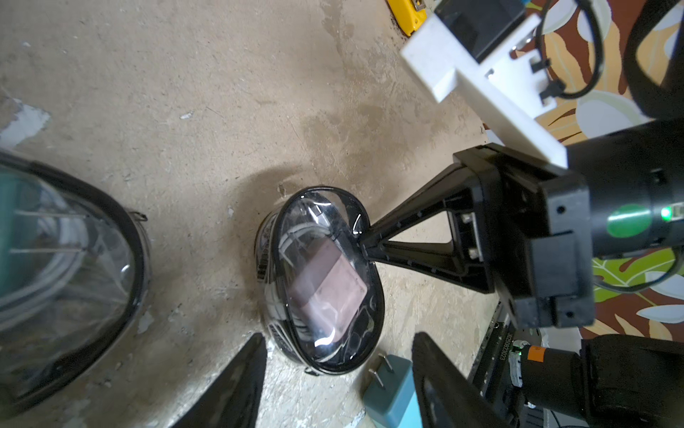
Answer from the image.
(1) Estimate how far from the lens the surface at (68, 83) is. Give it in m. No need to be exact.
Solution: Somewhere near 0.12 meters.
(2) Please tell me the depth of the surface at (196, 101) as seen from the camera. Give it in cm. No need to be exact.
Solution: I'd say 15 centimeters.
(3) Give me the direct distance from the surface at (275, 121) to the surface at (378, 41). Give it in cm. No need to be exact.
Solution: The distance is about 19 centimeters.
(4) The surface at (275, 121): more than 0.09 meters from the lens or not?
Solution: Yes.
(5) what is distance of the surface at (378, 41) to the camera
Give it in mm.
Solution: Close to 290 millimeters.
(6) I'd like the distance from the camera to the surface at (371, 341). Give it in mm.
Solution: I'd say 141 millimeters.
